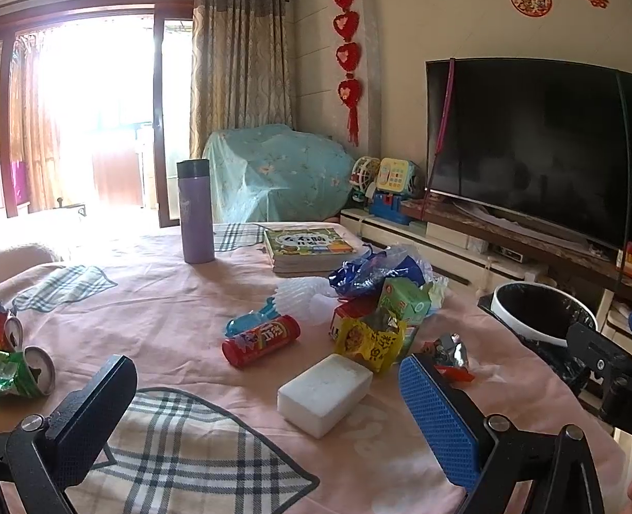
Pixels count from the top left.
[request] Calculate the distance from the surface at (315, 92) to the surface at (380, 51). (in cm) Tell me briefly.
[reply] ~79 centimetres
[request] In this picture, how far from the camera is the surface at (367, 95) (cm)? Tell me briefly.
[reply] That's 190 centimetres.
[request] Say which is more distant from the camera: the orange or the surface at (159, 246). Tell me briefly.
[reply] I don't see an orange.
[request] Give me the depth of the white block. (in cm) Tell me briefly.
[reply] Estimated at 24 centimetres.
